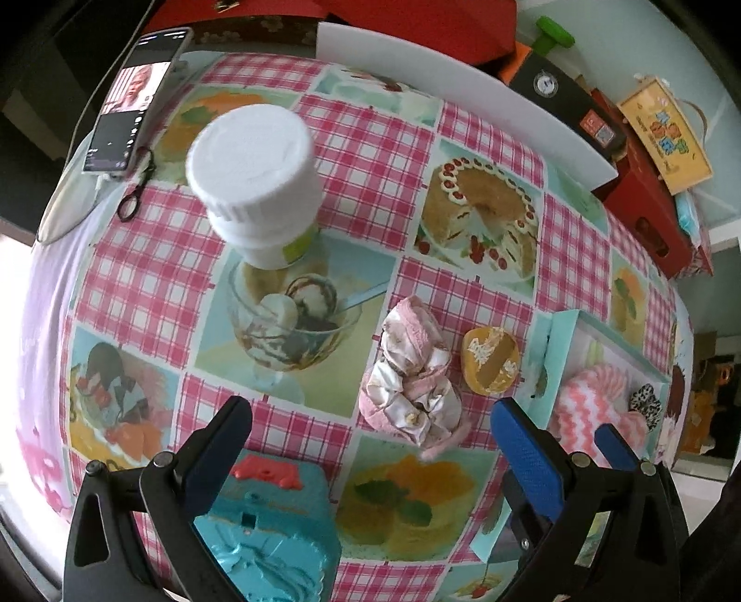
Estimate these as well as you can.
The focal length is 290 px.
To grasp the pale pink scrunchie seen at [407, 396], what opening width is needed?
5.6 cm

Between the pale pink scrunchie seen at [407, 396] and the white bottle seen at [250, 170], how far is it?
14.7 cm

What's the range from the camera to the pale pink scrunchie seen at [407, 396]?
17.0 cm

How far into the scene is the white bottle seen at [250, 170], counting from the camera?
8.4 cm

